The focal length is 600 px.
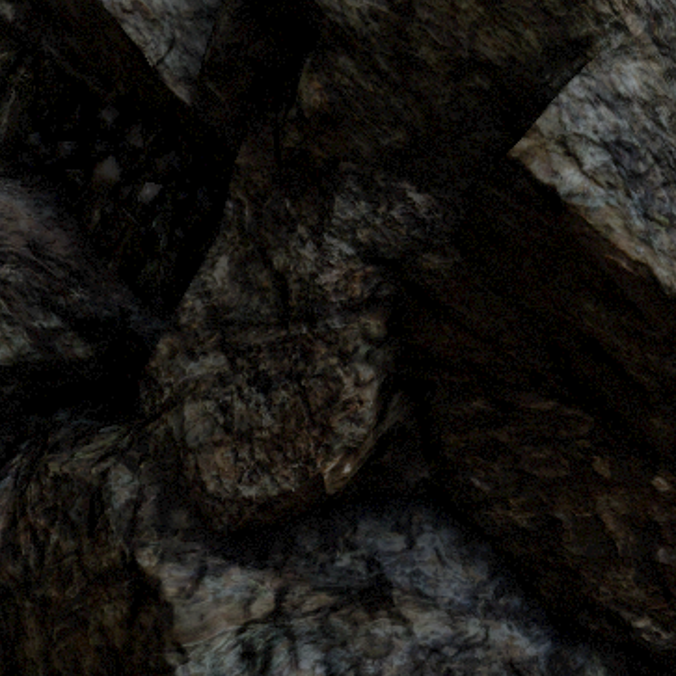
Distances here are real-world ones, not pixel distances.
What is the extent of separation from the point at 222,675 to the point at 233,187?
6.61 ft

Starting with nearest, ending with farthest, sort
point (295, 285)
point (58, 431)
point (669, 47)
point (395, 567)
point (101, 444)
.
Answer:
point (669, 47) → point (295, 285) → point (395, 567) → point (101, 444) → point (58, 431)

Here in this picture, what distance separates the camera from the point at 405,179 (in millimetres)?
2445

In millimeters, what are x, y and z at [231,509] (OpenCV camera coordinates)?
(-446, 700, 2636)

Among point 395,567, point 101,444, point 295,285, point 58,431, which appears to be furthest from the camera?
point 58,431

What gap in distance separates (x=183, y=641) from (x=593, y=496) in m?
1.82

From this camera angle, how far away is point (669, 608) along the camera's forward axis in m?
2.95

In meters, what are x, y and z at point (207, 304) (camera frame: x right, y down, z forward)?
(-0.64, -0.18, 2.94)

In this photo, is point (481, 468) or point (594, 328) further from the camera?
point (481, 468)

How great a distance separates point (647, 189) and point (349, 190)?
44.8 inches

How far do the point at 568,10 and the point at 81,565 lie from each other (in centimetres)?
294

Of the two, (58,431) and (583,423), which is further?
(58,431)

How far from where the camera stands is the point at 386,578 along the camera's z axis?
9.13ft

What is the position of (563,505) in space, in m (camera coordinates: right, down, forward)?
(1.05, 0.76, 2.89)

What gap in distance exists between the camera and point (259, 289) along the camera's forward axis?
9.23 ft

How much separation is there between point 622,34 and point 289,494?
2.17 meters

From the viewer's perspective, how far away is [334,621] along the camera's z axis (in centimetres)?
259

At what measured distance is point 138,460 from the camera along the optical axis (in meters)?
2.83

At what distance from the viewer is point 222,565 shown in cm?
255

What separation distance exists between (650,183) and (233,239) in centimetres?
185

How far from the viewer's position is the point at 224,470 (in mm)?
2654

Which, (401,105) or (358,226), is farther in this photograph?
(358,226)

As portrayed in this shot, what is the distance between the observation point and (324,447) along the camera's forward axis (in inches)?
99.8
